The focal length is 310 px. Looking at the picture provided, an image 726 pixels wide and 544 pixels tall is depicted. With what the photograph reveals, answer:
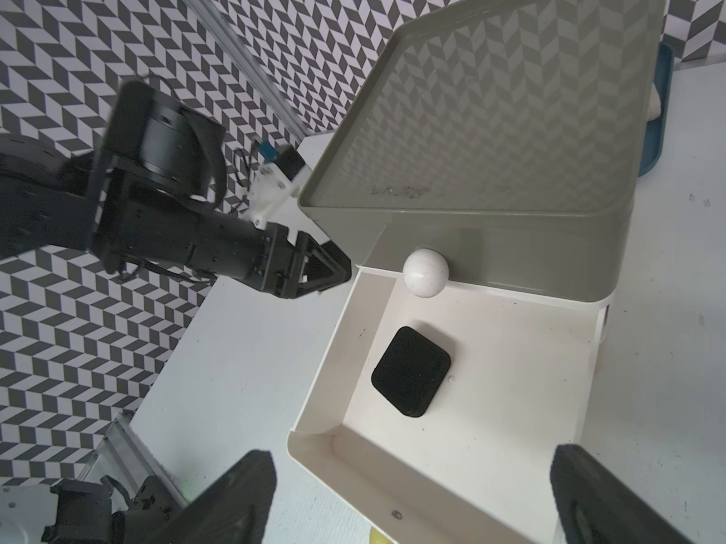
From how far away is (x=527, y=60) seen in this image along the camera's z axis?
17.2cm

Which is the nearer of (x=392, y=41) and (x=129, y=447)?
(x=392, y=41)

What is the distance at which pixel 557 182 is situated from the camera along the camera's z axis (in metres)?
0.126

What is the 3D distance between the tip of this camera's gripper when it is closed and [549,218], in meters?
0.102

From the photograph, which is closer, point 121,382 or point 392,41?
point 392,41

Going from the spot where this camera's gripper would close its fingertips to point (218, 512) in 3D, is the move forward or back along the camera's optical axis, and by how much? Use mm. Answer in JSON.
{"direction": "back", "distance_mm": 24}

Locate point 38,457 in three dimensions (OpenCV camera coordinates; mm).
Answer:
(-552, 297, 567)

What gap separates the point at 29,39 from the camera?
0.516 metres

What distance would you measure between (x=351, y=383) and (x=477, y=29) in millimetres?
289

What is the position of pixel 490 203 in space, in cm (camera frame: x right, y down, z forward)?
(6.1, -3.0, 14.0)

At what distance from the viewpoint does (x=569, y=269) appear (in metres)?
0.140

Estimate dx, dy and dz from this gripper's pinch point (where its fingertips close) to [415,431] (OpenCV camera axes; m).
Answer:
(0.031, 0.070, 0.154)

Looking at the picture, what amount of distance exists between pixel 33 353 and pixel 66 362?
4.4cm

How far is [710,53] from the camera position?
0.333 m

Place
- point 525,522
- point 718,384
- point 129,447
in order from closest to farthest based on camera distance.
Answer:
point 525,522 < point 718,384 < point 129,447

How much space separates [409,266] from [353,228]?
0.049 meters

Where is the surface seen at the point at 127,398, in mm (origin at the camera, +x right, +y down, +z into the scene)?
(-464, 237, 645)

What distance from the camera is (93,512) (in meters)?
0.377

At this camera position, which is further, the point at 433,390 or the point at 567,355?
the point at 433,390

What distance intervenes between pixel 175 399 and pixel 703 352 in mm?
707

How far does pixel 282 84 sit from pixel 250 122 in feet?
0.370

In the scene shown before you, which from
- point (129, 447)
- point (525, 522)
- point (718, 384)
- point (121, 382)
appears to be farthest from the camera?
point (121, 382)

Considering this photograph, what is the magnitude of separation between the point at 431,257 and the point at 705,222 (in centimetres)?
29.8

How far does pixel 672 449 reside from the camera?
0.204 meters

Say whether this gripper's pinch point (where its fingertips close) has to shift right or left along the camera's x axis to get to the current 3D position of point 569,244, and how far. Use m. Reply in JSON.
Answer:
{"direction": "right", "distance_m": 0.076}

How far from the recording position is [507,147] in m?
0.150

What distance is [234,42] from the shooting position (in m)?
0.692
